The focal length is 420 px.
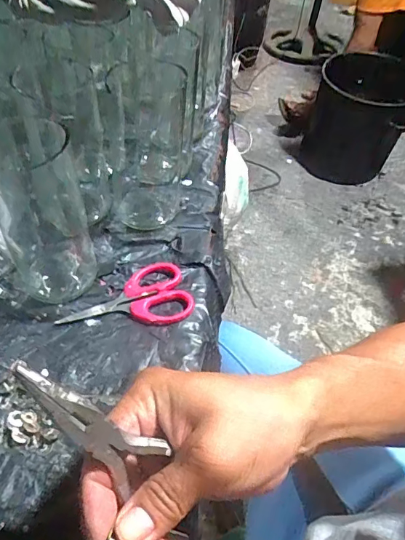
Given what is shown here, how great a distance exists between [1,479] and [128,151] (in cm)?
33.9

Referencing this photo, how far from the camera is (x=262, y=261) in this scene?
1444 millimetres

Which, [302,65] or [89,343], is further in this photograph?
[302,65]

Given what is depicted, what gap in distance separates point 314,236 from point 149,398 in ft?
4.556

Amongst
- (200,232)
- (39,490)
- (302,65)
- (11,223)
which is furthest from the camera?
(302,65)

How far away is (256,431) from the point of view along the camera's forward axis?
21.5 centimetres

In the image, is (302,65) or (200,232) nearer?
(200,232)

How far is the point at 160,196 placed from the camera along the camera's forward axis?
46.7cm

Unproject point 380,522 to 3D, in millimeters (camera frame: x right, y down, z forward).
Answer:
(133, 192, 326)

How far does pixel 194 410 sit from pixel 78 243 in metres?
0.232

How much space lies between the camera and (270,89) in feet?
7.430

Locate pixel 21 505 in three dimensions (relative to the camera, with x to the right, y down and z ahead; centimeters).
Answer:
(-11.5, 15.0, 24.9)

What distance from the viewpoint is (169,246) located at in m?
0.416

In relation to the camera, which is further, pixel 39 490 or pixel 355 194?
pixel 355 194

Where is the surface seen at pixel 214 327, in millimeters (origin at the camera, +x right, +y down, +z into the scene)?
(10, 51, 372)

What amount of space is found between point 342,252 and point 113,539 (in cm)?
142.5

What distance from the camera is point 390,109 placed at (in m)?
1.482

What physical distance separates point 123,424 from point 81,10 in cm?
39.9

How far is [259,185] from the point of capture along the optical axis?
1721 millimetres

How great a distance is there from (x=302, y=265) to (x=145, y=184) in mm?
1052

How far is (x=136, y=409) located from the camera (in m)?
0.219

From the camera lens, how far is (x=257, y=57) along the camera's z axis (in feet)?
7.454

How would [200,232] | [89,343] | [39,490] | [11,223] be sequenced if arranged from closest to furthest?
[39,490] < [89,343] < [11,223] < [200,232]
